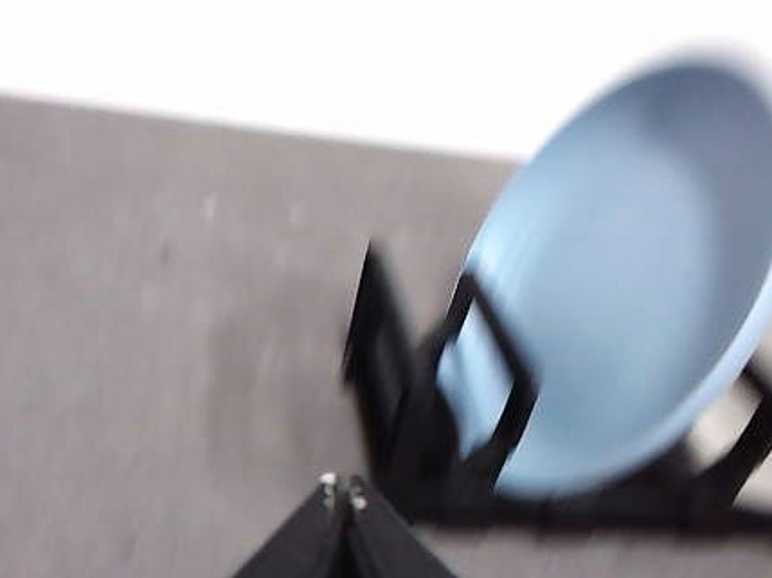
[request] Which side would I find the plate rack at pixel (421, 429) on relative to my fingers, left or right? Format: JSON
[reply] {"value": "right"}
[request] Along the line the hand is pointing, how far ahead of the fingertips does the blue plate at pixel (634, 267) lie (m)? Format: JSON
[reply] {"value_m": 0.246}
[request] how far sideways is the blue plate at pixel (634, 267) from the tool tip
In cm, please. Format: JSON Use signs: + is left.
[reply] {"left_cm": -13.3}
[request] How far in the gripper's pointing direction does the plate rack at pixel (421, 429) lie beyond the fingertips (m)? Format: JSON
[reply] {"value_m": 0.183}
